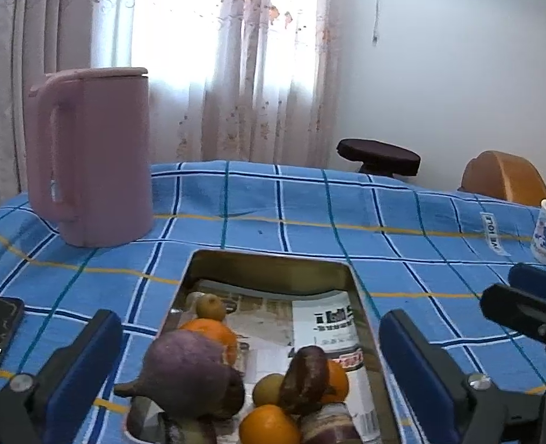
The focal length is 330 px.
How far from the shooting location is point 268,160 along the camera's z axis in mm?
1921

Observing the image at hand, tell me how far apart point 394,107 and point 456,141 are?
1.868 ft

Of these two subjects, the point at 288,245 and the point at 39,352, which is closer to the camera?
the point at 39,352

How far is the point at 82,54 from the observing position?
76.4 centimetres

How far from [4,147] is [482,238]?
109.1cm

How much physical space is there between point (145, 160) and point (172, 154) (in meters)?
0.92

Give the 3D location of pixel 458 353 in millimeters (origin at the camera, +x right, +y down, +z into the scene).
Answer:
(178, 123, 258)

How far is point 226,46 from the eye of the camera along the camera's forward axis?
129.9 centimetres

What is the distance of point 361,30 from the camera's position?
2293 mm

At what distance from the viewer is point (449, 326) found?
0.968ft

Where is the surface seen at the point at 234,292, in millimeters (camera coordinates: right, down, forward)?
(-37, 68, 312)

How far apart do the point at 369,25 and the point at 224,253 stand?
2.67m

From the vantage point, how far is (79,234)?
0.35 metres

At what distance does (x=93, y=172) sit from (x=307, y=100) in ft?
6.67

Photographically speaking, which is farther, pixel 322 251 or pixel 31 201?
pixel 322 251

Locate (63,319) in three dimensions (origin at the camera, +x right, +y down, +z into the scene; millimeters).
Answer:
(-182, 86, 237)

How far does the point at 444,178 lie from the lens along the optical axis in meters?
2.38

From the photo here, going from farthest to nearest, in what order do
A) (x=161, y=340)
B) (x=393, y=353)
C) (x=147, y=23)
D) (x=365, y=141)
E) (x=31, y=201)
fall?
(x=365, y=141), (x=147, y=23), (x=31, y=201), (x=161, y=340), (x=393, y=353)

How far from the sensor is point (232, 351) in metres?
0.22

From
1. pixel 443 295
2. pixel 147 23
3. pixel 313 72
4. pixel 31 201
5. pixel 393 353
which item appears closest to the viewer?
pixel 393 353

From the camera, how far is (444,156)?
7.652ft

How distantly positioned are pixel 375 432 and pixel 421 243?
1.115 ft

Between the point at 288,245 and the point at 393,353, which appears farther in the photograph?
the point at 288,245
